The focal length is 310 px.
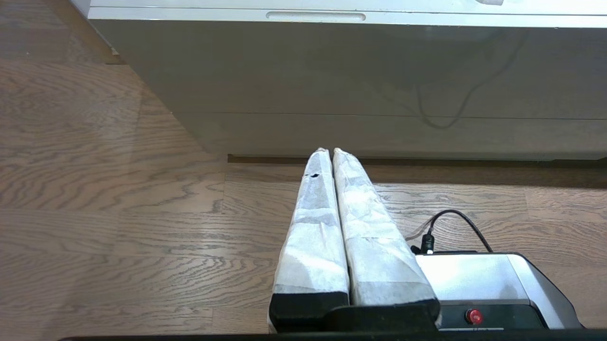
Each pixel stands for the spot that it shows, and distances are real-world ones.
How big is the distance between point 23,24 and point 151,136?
27.13 inches

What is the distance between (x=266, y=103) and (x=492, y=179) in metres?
0.784

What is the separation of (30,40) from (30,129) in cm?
35.6

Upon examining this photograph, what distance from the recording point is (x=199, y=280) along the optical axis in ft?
2.890

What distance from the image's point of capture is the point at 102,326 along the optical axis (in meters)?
0.851

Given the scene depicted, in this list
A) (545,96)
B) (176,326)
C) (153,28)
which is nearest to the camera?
(153,28)

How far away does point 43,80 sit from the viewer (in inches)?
41.30

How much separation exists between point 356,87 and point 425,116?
188 mm

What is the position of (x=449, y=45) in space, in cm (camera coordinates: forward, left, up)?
(41.7, -19.5, 17.6)

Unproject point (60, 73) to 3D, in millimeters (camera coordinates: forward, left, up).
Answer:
(1056, 851, 351)

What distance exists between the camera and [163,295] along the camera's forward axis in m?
0.870

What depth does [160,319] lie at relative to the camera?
33.69 inches

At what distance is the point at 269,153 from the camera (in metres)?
0.879

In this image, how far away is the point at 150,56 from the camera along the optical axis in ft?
1.466

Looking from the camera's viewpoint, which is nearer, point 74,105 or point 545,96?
point 545,96

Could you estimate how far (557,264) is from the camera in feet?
2.962

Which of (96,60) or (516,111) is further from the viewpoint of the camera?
(96,60)

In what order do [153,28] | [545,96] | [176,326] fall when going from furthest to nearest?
[176,326] → [545,96] → [153,28]

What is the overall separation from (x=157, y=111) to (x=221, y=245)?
1.625ft

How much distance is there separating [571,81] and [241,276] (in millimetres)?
851

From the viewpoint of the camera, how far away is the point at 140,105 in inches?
40.19

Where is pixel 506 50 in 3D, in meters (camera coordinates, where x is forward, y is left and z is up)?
(0.426, -0.278, 0.173)

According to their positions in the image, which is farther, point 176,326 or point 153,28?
point 176,326
